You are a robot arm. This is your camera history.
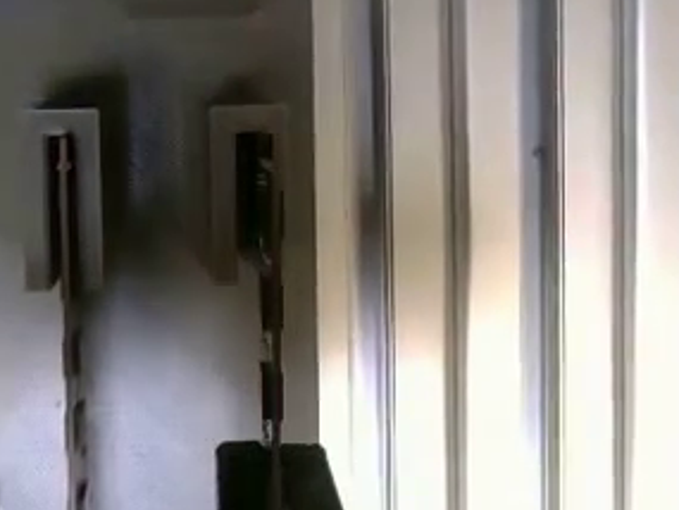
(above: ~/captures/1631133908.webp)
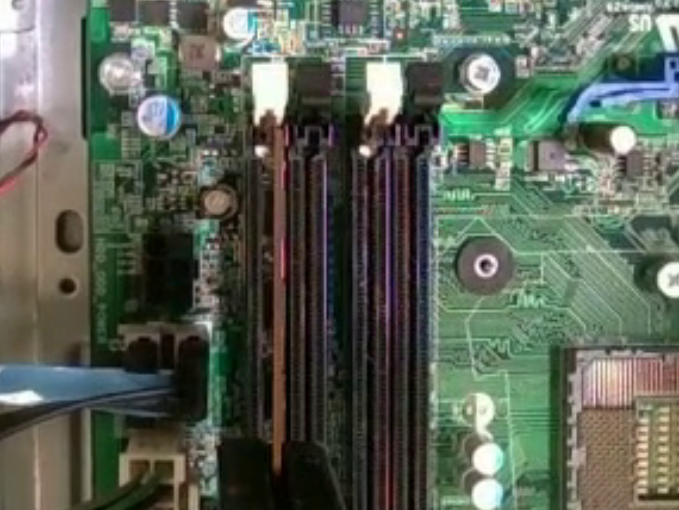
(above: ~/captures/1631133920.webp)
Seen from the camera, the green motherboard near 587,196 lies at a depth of 20.1 cm.
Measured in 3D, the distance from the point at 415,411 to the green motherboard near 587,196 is 5.6 cm.
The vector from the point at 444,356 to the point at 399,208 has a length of 3.3 cm.
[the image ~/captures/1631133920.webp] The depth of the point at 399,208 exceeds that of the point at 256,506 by 5.3 cm.
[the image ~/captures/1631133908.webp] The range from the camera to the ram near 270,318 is 20.5 cm.
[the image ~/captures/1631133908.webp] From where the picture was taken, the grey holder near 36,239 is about 18.0 cm away.
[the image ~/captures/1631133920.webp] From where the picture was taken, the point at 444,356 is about 19.9 cm away.
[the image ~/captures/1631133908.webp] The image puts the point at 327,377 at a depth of 21.5 cm.
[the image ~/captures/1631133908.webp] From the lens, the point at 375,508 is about 22.1 cm away.
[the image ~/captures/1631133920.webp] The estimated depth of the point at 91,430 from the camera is 19.2 cm.
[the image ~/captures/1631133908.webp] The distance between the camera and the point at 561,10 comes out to 21.4 cm.
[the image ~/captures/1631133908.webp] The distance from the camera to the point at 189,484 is 21.0 cm.
